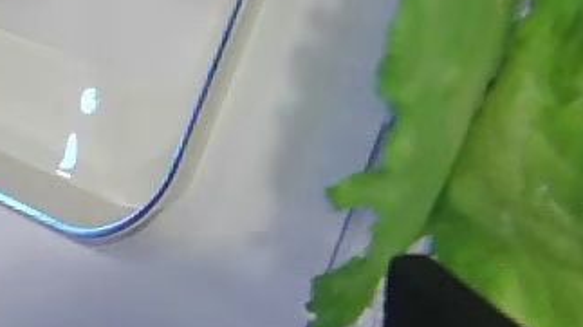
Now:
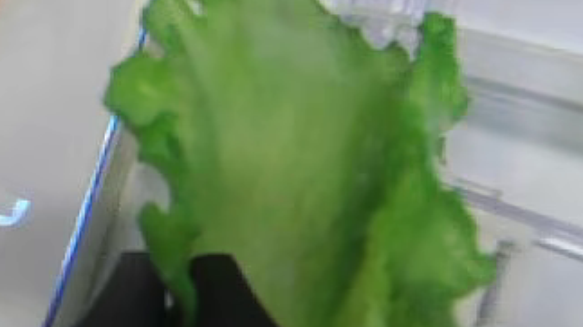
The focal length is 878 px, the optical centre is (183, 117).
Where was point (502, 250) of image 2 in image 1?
out of view
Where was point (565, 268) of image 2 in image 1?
out of view
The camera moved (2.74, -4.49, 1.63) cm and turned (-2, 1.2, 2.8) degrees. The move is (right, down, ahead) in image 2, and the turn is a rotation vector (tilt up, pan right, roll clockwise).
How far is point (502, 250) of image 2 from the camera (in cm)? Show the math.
In image 1: out of view, so can't triangulate
Estimated depth ~ 20.0 cm
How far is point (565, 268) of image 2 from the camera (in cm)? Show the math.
In image 1: out of view, so can't triangulate
Estimated depth ~ 19.3 cm
